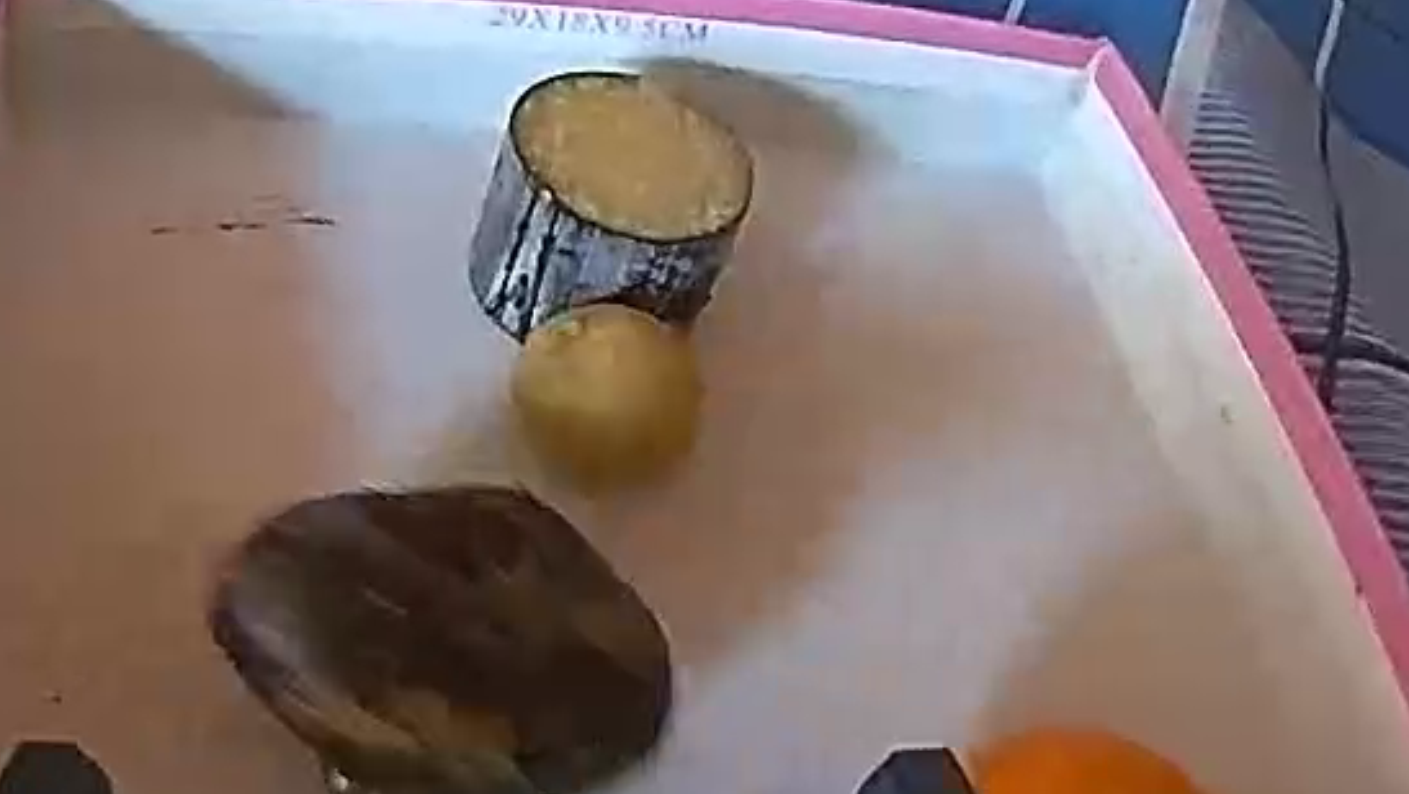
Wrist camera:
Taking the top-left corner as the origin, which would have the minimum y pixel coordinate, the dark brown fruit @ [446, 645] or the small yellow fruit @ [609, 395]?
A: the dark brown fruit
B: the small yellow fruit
B

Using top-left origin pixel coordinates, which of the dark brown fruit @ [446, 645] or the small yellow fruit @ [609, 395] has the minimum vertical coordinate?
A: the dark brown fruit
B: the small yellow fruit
B

